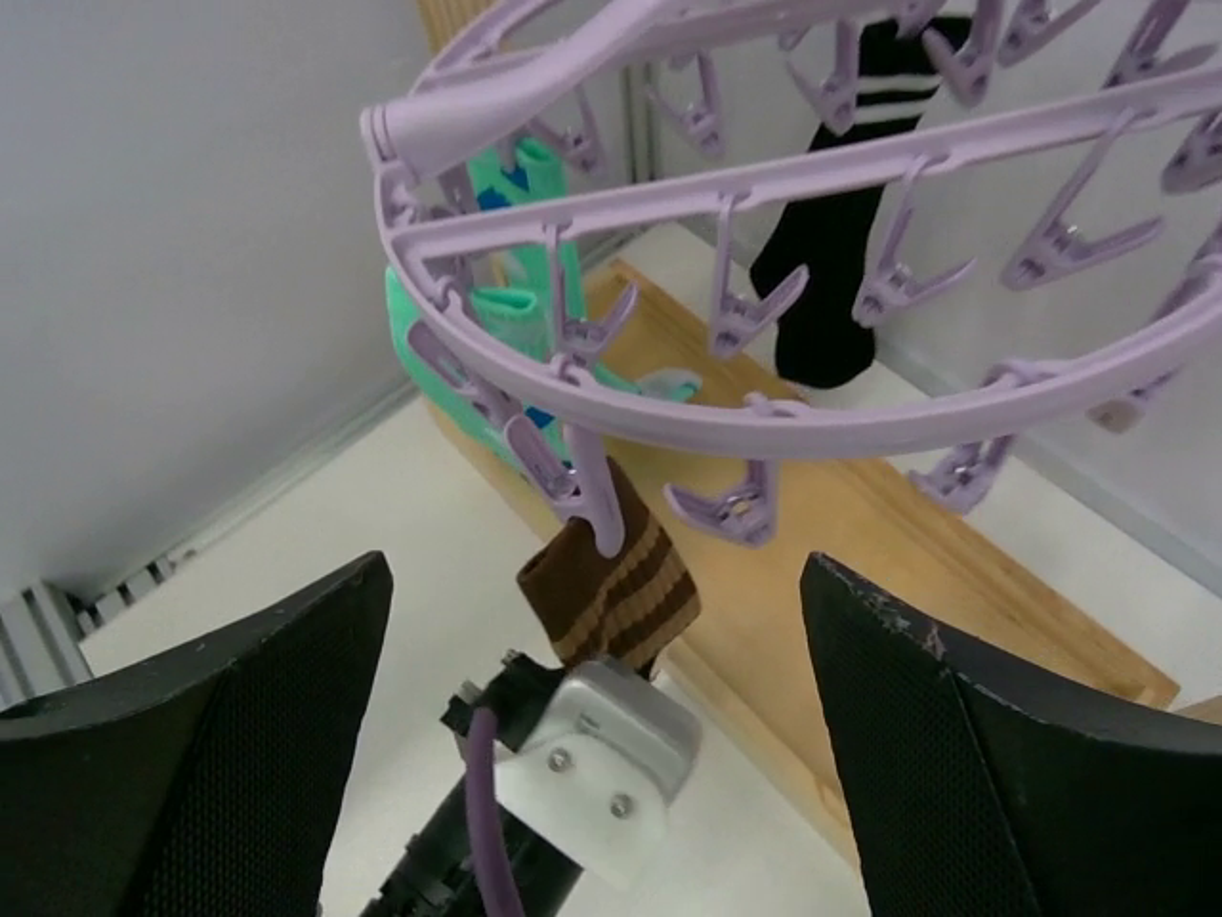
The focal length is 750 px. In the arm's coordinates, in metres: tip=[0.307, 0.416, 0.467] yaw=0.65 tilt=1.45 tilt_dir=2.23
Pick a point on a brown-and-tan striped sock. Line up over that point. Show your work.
Brown-and-tan striped sock: at (621, 583)
Going straight down, the gripper lands at: (611, 674)
Offset right in the picture ≈ 0.000 m
Offset up in the picture ≈ 0.056 m
Picture right, in the arm's axes = (cos(yaw), sin(yaw)) = (cos(0.65), sin(0.65)) = (0.796, 0.605)
Picture up, in the arm's axes = (-sin(yaw), cos(yaw)) = (-0.605, 0.796)
Move = offset right × picture right + offset up × picture up = 0.000 × (0.796, 0.605) + 0.056 × (-0.605, 0.796) = (-0.034, 0.045) m
New position = tip + move = (0.307, 0.416) + (-0.034, 0.045) = (0.273, 0.461) m
Distance to move = √((-0.034)² + 0.045²) = 0.056 m
Lined up before moving (within 0.02 m)? 0.056 ≥ 0.02, so no
